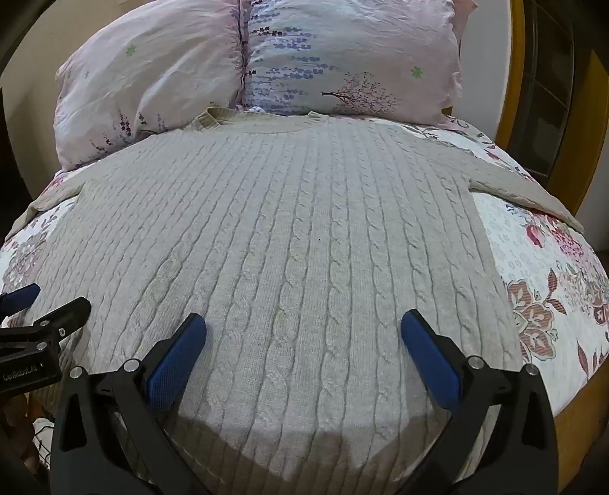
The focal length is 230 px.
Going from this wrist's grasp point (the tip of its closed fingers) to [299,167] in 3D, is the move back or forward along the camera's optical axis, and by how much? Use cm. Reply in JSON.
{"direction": "forward", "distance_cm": 6.3}

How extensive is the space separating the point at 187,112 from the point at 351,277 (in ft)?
1.291

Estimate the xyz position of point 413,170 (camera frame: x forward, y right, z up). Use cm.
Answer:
(19.1, 10.3, 7.3)

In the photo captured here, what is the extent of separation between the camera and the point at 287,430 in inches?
2.64

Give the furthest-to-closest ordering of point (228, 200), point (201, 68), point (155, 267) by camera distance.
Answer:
point (201, 68)
point (228, 200)
point (155, 267)

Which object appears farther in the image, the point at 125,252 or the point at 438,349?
the point at 125,252

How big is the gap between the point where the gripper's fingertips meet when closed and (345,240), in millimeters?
48

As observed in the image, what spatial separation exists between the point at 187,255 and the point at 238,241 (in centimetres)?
3.1

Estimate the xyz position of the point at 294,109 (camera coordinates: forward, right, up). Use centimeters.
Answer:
(36.0, -1.5, 24.6)

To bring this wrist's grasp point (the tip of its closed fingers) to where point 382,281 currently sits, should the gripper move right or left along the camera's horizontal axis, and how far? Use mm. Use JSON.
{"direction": "right", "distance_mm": 39}

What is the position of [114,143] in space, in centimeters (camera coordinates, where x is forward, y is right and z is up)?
(32.5, -38.5, 21.7)

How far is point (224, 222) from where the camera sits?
14.2 centimetres

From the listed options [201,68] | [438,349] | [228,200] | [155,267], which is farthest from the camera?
[201,68]

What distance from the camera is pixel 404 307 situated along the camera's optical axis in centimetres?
10.2

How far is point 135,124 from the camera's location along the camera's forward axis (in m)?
0.312

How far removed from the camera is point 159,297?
0.334 ft

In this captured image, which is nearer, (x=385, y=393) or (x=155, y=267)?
(x=385, y=393)

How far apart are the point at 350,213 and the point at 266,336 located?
93mm

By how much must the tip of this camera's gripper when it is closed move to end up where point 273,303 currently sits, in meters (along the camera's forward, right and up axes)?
(-0.025, -0.015, 0.012)

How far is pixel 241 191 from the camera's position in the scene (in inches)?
6.52

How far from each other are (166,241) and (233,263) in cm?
5.2

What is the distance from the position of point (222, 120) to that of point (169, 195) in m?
0.239

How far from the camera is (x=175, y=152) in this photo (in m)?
0.236

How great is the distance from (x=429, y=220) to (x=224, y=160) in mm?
187

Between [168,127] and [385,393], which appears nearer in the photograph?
[385,393]

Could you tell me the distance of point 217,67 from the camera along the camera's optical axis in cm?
28.7

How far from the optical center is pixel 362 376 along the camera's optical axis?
82 millimetres
